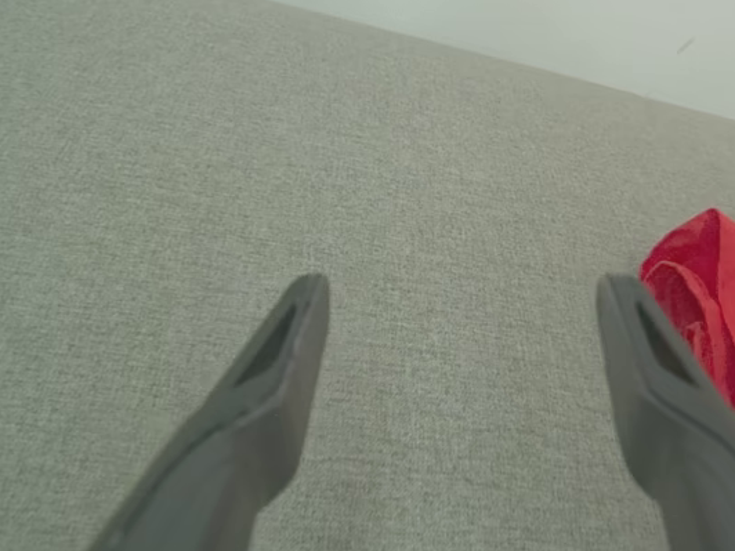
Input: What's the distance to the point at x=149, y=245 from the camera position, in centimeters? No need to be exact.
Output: 24 cm
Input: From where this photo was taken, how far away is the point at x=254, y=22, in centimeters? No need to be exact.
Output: 40 cm
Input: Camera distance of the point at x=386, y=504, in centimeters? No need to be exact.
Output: 20 cm
